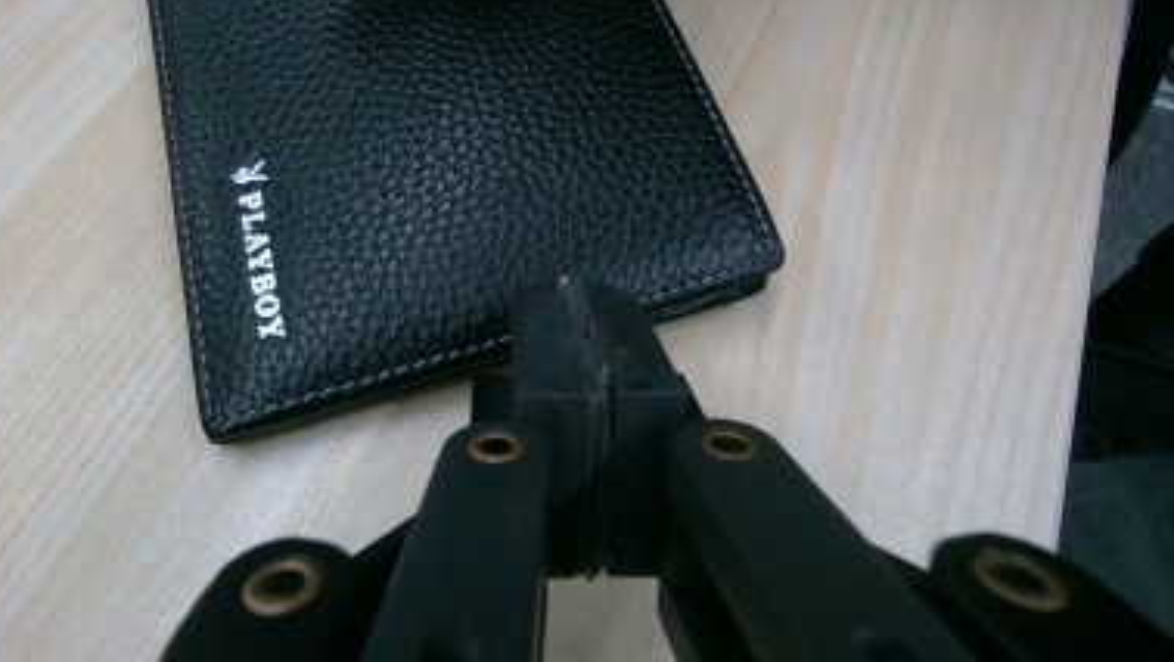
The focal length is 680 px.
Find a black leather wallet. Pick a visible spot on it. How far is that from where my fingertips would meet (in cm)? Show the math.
Where the fingertips would meet: pixel (573, 334), depth ≈ 11.4 cm
Black leather wallet: pixel (448, 138), depth ≈ 12.4 cm
Ahead = object depth − fingertip depth = 12.4 − 11.4 = 1.0 cm
Right of the fingertips ≈ -2.2 cm
Down from the fingertips ≈ -3.5 cm
Straight-line distance = √(ahead² + right² + down²) = √(1.0² + (-2.2)² + (-3.5)²) = 4.3 cm
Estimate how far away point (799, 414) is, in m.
0.116
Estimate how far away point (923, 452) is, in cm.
11.3
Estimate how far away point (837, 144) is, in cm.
14.0
